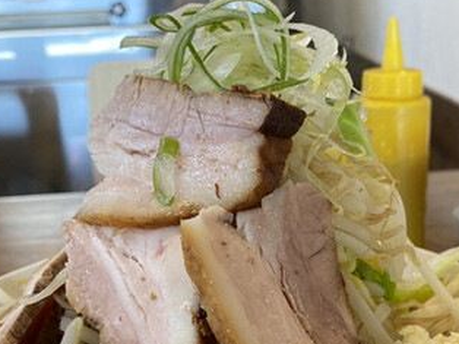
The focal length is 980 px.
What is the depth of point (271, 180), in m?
0.338
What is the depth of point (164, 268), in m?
0.331
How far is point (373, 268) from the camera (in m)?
0.384
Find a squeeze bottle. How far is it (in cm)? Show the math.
Position in the image: (401, 126)
Edges: (389, 21), (421, 243)
Span in the image = √((421 - 389)² + (243 - 21)²) = 224 px
True span ≈ 12.3 cm
Depth = focal length · true span / span in the image = 980 · 12.3 / 224 = 53.8 cm
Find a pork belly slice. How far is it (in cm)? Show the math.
Position in the image: (206, 152)
Edges: (98, 167), (300, 126)
Span in the image = √((300 - 98)² + (167 - 126)²) = 206 px
True span ≈ 7.1 cm
Depth = focal length · true span / span in the image = 980 · 7.1 / 206 = 33.8 cm
